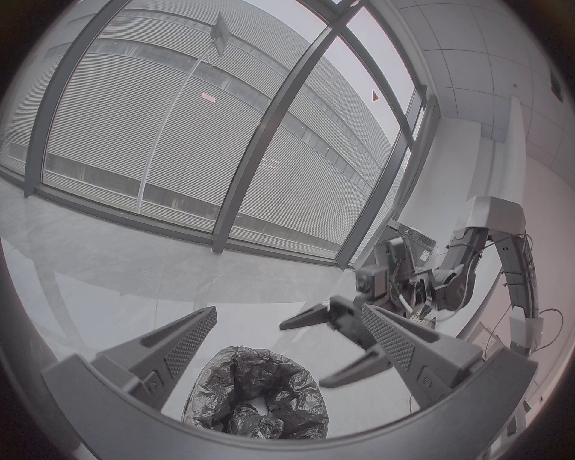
depth to the spot at pixel (400, 228) ... 1.5 m
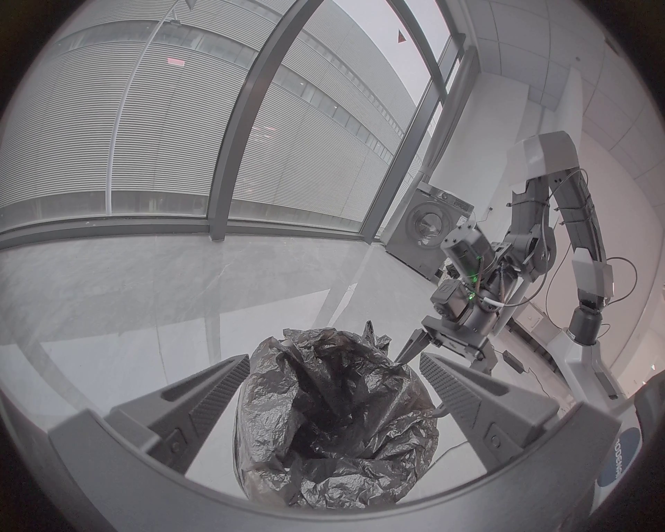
depth to the spot at pixel (177, 344) ... 0.3 m
